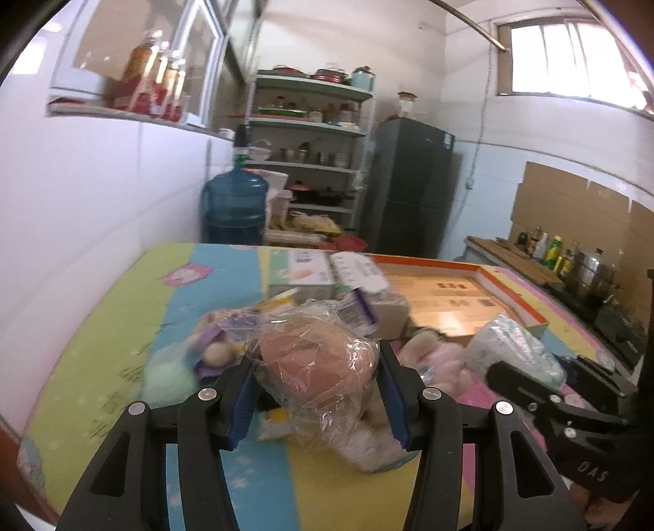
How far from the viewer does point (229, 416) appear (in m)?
0.067

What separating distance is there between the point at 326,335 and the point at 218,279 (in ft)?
0.995

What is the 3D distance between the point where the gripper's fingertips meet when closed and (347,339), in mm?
29

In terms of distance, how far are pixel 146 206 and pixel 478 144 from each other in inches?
94.45

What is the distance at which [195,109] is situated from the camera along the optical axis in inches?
34.30

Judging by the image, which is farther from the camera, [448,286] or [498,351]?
[448,286]

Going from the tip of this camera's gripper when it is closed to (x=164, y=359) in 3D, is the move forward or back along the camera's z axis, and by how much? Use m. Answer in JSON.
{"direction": "forward", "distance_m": 0.039}

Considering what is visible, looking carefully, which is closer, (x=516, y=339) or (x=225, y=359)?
(x=516, y=339)

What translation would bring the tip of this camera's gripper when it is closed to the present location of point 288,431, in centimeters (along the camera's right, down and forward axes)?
(-2.4, 7.4, 2.5)

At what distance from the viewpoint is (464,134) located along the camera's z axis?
71.62 inches

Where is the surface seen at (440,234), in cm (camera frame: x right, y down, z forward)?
(114.9, -43.8, 224.4)

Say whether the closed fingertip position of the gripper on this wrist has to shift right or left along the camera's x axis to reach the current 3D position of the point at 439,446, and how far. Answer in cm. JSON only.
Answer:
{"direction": "right", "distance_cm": 3.1}

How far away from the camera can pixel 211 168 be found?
95.1 cm

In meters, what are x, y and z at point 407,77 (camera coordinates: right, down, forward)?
(0.894, -2.115, 1.897)

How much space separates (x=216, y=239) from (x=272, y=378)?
3.378 feet

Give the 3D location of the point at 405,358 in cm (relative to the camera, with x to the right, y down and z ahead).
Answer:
(6.6, 6.2, 18.6)

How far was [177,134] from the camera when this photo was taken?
1.700 ft

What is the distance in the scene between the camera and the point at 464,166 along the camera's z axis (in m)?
1.905

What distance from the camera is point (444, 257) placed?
2.277m

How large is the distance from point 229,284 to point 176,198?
44.9 centimetres

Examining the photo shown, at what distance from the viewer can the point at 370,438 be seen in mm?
153

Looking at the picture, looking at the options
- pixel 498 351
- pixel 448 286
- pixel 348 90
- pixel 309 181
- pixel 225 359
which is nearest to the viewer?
pixel 498 351

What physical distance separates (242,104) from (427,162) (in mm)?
1690

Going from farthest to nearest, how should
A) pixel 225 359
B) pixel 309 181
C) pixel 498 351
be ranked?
pixel 309 181 > pixel 225 359 > pixel 498 351

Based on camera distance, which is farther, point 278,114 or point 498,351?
point 278,114

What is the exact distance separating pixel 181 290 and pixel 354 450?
0.303 m

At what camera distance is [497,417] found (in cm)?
5.8
